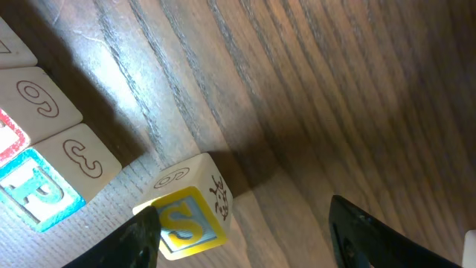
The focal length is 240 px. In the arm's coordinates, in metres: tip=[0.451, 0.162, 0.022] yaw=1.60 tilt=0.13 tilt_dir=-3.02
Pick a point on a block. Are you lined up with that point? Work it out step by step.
Block: at (189, 196)
Going straight down, the gripper lands at: (236, 183)
Error right in the image ≈ -0.018 m
Error up in the image ≈ 0.011 m (as if seen from straight overhead; perspective puts the point's pixel below the landing spot)
Image right, in the arm's axes = (cos(yaw), sin(yaw)) = (cos(1.60), sin(1.60)) = (-0.029, 1.000)
Image up, in the arm's axes = (-sin(yaw), cos(yaw)) = (-1.000, -0.029)
Move = error right * image right + error up * image up = -0.018 * (-0.029, 1.000) + 0.011 * (-1.000, -0.029) = (-0.010, -0.018) m
Target = tip + move = (0.451, 0.162) + (-0.010, -0.018) = (0.441, 0.144) m
Distance to move = sqrt((-0.010)^2 + (-0.018)^2) = 0.021 m
Lined up (within 0.02 m)? 0.021 >= 0.02, so no
